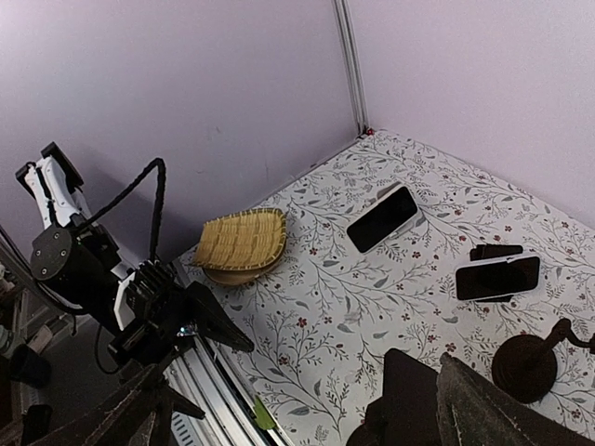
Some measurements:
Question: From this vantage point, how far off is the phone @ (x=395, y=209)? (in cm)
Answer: About 58.8 centimetres.

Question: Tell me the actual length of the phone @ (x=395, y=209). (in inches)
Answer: 5.7 inches or so.

